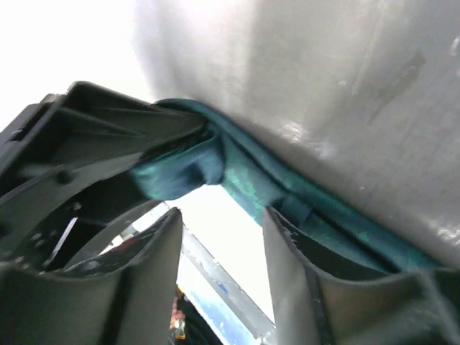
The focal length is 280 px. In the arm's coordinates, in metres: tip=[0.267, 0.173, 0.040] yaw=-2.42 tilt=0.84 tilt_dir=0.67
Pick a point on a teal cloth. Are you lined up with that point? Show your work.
Teal cloth: at (224, 156)
Spot straight below the gripper: (250, 192)
Error right in the image ≈ -0.025 m
Error up in the image ≈ 0.008 m
Image right, in the arm's axes = (cos(yaw), sin(yaw)) = (cos(-2.42), sin(-2.42)) = (-0.751, -0.661)
Image up, in the arm's axes = (-sin(yaw), cos(yaw)) = (0.661, -0.751)
Move = error right · image right + error up · image up = -0.025 · (-0.751, -0.661) + 0.008 · (0.661, -0.751) = (0.024, 0.011) m
Goal = tip + move = (0.267, 0.173) + (0.024, 0.011) = (0.291, 0.184) m
Distance to move = √(0.024² + 0.011²) = 0.026 m
Lined up (within 0.02 m)? 0.026 ≥ 0.02, so no
